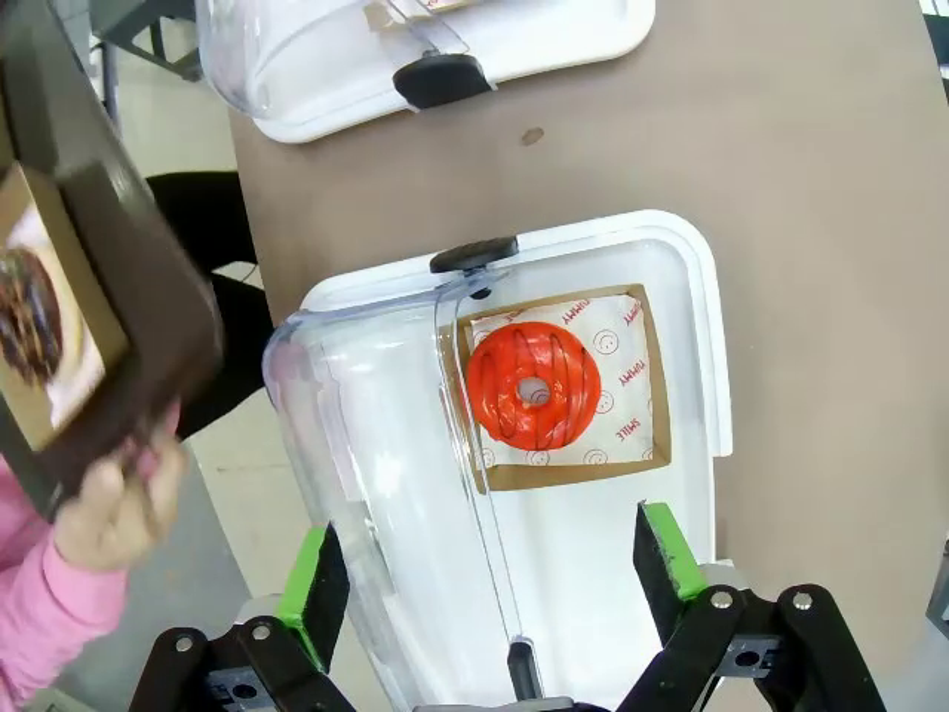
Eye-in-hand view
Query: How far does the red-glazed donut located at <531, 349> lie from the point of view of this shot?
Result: That's 35.8 centimetres.
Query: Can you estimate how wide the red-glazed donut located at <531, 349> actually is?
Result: I'd say 9.1 centimetres.
